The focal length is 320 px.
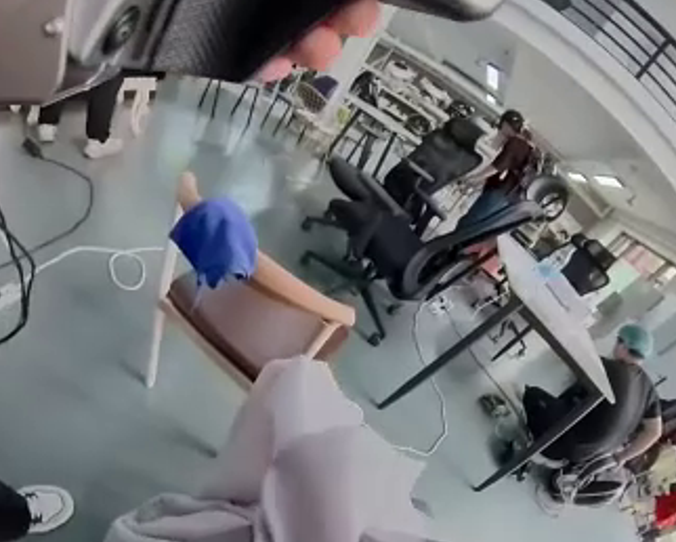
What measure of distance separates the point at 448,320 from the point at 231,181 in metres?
1.891

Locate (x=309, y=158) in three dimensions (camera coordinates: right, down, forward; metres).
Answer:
(-0.288, -1.193, 3.410)

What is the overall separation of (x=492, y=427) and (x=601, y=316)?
442.7 centimetres

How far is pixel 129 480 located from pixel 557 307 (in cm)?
190.0

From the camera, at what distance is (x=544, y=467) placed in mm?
1623

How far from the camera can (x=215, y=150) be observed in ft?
8.402

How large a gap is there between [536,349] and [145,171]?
3.864 meters

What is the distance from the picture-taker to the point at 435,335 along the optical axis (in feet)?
6.858

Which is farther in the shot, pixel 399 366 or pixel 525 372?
pixel 525 372

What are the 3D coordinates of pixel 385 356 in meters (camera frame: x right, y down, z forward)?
(0.260, 0.449, 1.650)

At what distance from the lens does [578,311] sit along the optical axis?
1.478 meters

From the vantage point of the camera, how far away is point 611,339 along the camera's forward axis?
3.825 m

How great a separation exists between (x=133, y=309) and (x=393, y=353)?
1312mm

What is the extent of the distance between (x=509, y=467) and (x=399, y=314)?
3.749 ft

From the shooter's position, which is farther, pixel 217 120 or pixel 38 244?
pixel 217 120

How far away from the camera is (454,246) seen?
1.334 m

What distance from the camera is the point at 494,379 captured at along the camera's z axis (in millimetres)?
2135

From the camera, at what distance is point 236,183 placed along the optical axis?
7.440 ft

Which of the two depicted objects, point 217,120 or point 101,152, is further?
point 217,120

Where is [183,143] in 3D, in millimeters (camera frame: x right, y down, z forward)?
(-1197, -1069, 2424)

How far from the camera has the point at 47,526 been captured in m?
0.444

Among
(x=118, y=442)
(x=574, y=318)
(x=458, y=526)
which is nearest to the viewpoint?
(x=118, y=442)

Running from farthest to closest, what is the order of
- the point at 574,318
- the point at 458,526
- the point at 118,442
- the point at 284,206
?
the point at 284,206
the point at 574,318
the point at 458,526
the point at 118,442
